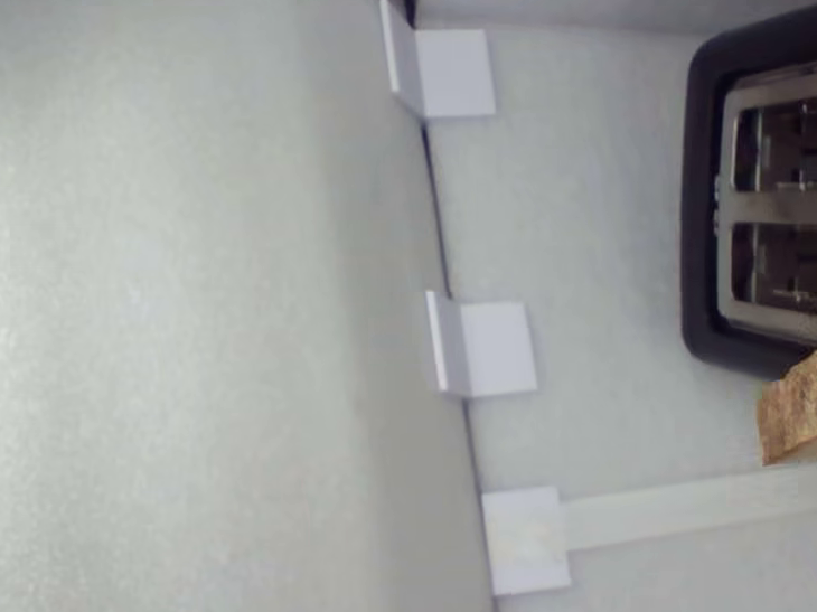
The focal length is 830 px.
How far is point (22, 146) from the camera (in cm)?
38.2
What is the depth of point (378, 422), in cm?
53.0
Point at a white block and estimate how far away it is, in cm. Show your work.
Pixel: (524, 517)
Opposite edges: (520, 490), (532, 591)
Apparent size = sqrt((532 - 520)^2 + (591 - 490)^2) = 102 px
Physical size: about 7.7 cm
Distance from the camera = focal length * physical size / apparent size = 830 * 7.7 / 102 = 62.7 cm
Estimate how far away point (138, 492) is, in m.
0.379
